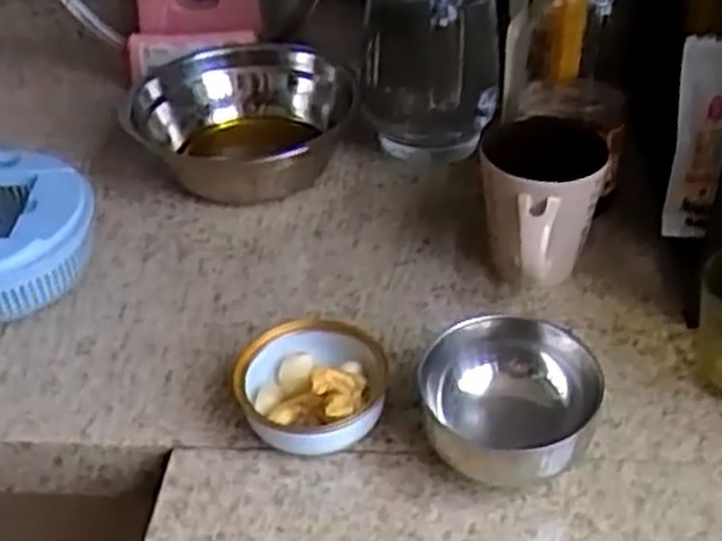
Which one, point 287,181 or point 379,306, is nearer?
point 379,306

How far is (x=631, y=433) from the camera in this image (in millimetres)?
592

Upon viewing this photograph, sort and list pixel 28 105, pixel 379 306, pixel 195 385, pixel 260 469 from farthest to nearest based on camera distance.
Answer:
pixel 28 105 → pixel 379 306 → pixel 195 385 → pixel 260 469

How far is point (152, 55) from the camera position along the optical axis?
0.92 metres

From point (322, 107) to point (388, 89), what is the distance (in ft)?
0.22

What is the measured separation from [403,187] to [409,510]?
35.4 centimetres

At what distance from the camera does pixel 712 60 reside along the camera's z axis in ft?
2.13

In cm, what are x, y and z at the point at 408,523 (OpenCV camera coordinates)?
(2.9, 15.3, 54.7)

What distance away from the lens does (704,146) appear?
0.69 meters

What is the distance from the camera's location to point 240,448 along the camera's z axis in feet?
1.95

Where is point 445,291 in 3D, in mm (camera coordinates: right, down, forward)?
(67, 16, 717)

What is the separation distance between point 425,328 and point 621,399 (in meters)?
0.15

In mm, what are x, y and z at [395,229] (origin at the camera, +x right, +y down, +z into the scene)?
(30, -35, 791)

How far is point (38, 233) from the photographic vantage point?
656 mm

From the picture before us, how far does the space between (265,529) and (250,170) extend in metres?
0.31

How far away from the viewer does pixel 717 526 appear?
53.5 centimetres

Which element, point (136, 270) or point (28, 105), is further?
point (28, 105)

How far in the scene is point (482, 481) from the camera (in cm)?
54.8

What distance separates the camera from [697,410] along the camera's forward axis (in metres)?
0.61

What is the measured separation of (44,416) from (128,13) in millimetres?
497

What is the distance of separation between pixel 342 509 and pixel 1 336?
0.30 meters

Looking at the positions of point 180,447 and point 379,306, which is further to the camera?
point 379,306

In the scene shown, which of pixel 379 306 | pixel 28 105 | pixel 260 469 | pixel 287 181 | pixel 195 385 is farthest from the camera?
pixel 28 105
